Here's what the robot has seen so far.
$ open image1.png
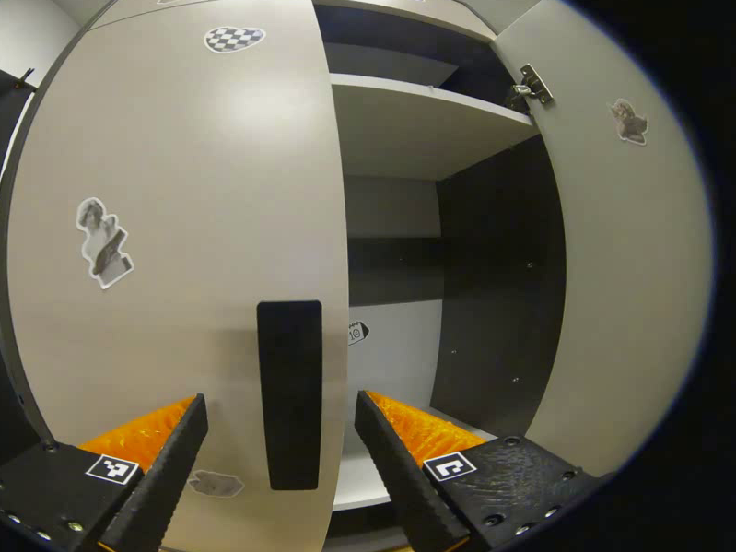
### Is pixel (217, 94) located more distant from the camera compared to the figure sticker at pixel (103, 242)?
yes

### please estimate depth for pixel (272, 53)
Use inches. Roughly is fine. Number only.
6

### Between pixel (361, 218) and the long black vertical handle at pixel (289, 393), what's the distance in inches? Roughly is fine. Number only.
16

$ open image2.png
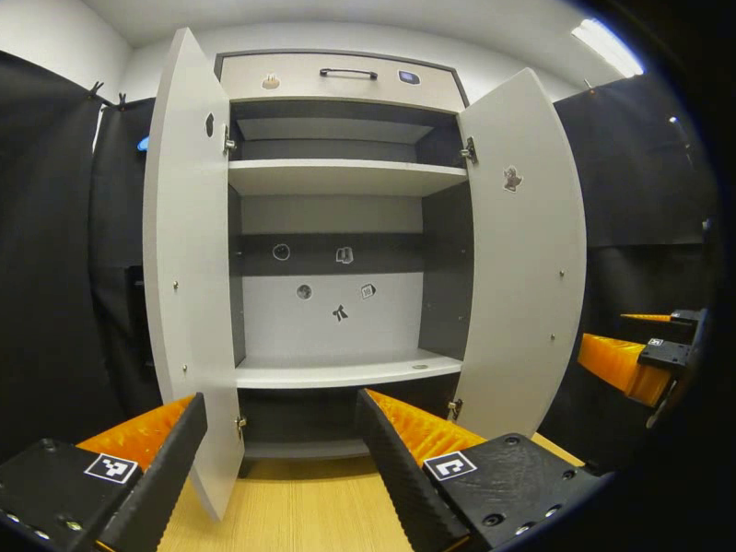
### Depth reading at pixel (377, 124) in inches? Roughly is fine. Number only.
25

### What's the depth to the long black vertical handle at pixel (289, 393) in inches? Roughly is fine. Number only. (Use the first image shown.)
6

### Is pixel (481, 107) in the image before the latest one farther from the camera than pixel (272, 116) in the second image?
no

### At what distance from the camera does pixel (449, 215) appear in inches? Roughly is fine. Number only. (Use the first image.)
20

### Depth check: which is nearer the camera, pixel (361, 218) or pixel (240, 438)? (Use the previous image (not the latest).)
pixel (240, 438)

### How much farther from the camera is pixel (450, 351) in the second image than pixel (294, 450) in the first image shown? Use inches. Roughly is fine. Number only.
21

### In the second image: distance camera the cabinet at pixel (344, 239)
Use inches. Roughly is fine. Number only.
31

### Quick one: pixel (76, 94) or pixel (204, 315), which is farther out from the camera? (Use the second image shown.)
pixel (76, 94)

